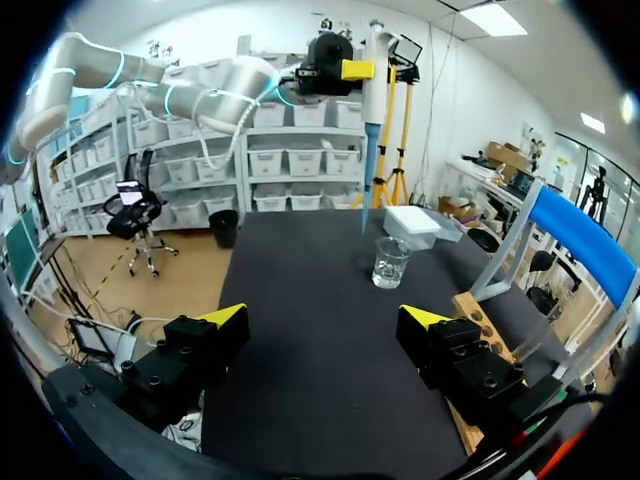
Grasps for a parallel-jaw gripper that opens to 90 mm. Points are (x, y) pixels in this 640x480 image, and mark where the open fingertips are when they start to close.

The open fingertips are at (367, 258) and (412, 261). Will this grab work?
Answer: Yes

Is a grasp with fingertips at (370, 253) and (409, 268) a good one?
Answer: Yes

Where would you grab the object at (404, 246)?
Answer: [[367, 253], [412, 266]]

